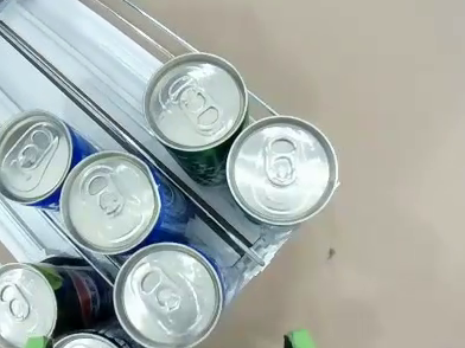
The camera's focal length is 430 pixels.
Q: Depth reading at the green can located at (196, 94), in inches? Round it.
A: approximately 8 inches
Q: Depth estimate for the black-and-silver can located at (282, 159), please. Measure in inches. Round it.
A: approximately 8 inches
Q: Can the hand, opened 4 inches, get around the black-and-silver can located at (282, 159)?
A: yes
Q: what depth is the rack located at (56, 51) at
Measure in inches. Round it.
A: approximately 15 inches
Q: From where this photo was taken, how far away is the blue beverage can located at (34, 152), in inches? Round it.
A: approximately 9 inches
